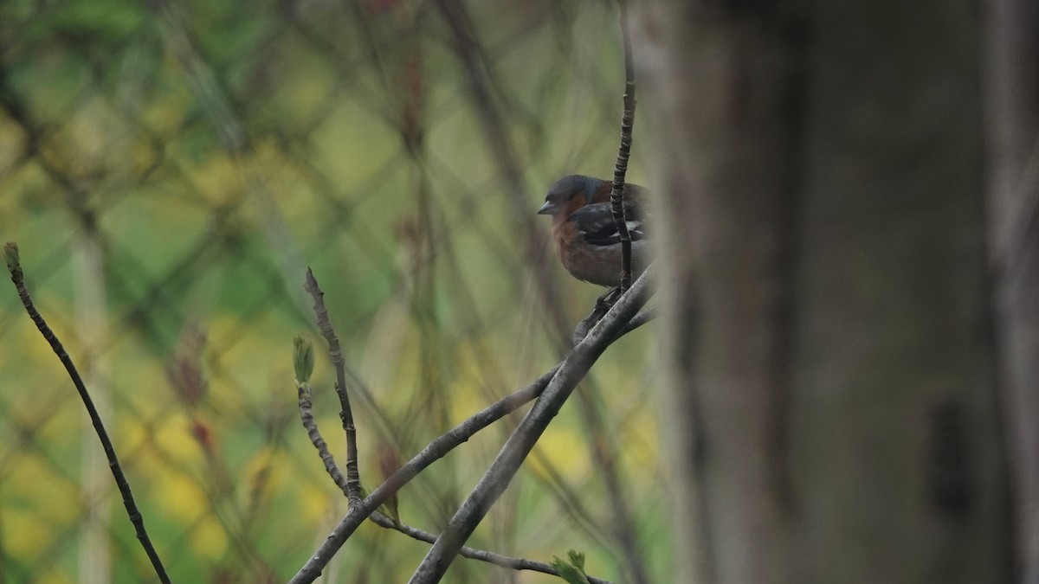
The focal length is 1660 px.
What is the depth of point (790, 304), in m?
0.811
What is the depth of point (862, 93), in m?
0.802
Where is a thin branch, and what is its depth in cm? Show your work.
Pixel: (440, 453)
Opposite edges: (290, 580), (651, 313)
Apparent size = sqrt((651 - 290)^2 + (580 - 313)^2) = 449 px
Actual size: about 29.0 cm
Distance = focal length * actual size / apparent size = 1660 * 29.0 / 449 = 107.2 cm
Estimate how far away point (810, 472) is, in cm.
81.1
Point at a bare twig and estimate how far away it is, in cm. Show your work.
Pixel: (338, 387)
Opposite edges: (310, 268), (359, 499)
Apparent size = sqrt((359 - 310)^2 + (499 - 268)^2) = 236 px
Actual size: about 15.4 cm
Distance = focal length * actual size / apparent size = 1660 * 15.4 / 236 = 108.3 cm
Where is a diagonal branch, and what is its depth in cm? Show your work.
Pixel: (528, 434)
Opposite edges: (419, 580), (649, 269)
Apparent size = sqrt((649 - 419)^2 + (580 - 269)^2) = 387 px
Actual size: about 24.3 cm
Distance = focal length * actual size / apparent size = 1660 * 24.3 / 387 = 104.2 cm
